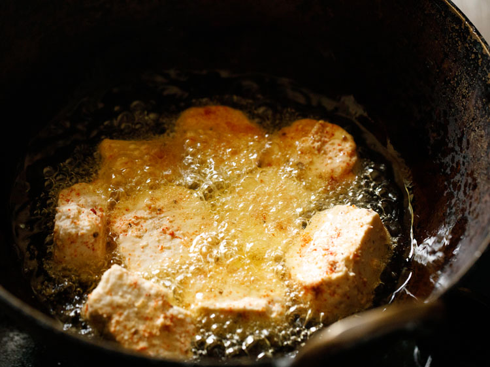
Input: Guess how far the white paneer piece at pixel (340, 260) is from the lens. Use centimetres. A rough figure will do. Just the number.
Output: 27
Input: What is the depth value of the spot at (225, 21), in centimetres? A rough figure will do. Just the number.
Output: 34
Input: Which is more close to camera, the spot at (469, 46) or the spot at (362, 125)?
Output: spot at (469, 46)
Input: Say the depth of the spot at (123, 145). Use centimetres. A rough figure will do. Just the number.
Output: 31
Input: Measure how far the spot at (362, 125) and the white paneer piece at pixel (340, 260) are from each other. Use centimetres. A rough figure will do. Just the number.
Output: 9
